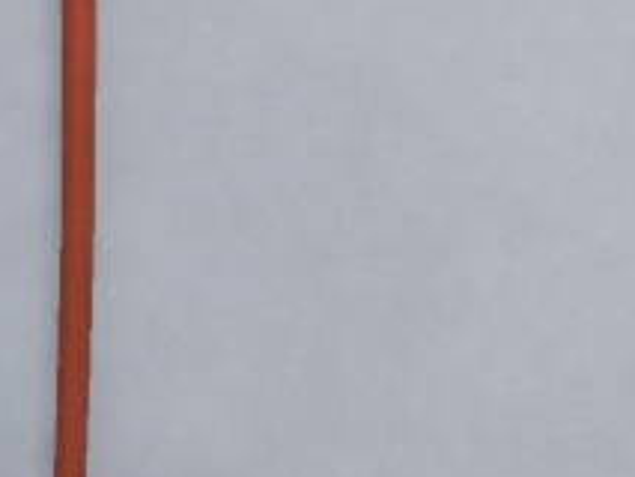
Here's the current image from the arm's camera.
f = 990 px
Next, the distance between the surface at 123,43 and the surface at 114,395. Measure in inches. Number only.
2.9

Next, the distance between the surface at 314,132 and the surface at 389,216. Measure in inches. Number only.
0.9

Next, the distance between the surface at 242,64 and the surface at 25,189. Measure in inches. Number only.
2.0

